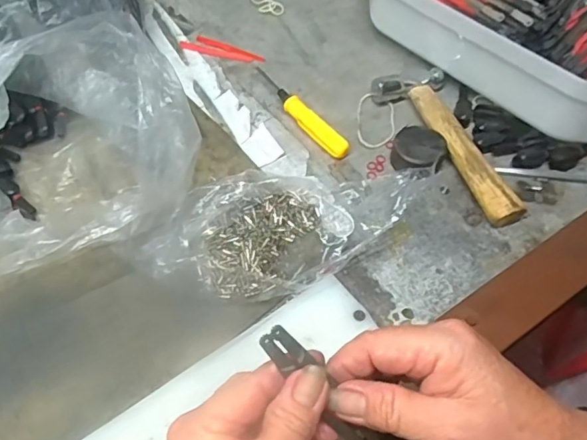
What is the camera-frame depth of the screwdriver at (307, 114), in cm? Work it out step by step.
Edges: (255, 68), (348, 152)
Real size parallel to the image plane: about 10.5 cm
Size in pixels = sqrt((348 - 255)^2 + (152 - 68)^2) = 125 px
Focal length: about 530 px
Depth = focal length * real size / size in pixels = 530 * 10.5 / 125 = 44.5 cm
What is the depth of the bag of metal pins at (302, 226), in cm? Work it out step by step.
Edges: (140, 261), (430, 176)
Real size parallel to the image plane: about 21.4 cm
Size in pixels = sqrt((430 - 140)^2 + (261 - 176)^2) = 302 px
Depth = focal length * real size / size in pixels = 530 * 21.4 / 302 = 37.6 cm
